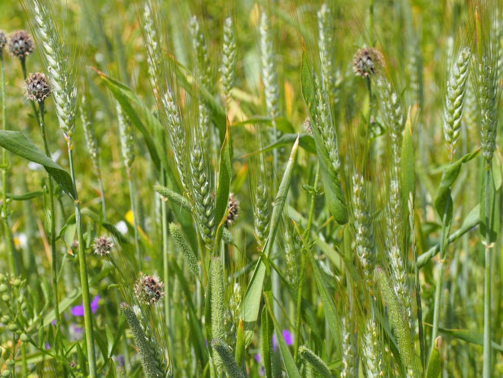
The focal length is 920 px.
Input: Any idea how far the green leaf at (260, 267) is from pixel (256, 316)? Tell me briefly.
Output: ~1.1 inches
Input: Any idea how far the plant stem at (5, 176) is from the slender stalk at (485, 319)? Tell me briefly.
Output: ~12.9 inches
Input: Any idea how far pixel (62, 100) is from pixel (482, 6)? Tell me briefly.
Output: ~10.2 inches
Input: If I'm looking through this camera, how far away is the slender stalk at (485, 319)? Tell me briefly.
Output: Looks like 22.9 inches.
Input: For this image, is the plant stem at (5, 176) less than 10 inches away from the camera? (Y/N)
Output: N.
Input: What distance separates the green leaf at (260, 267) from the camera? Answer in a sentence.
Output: I'd estimate 21.3 inches.
